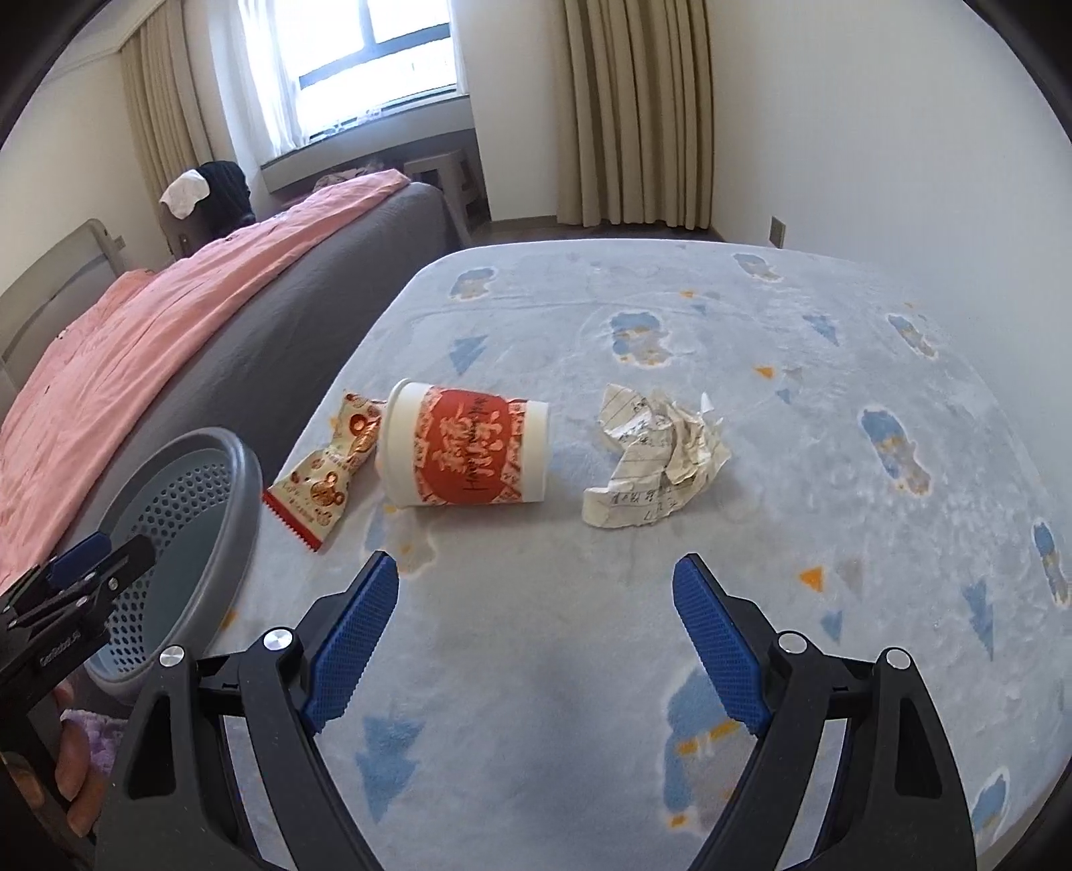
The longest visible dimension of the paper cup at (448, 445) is 0.082 meters.
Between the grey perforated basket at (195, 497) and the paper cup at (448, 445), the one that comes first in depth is the paper cup.
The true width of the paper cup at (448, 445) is 0.057 meters.
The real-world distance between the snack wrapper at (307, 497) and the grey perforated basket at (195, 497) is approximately 0.256 meters.
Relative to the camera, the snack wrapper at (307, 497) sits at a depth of 0.223 meters.
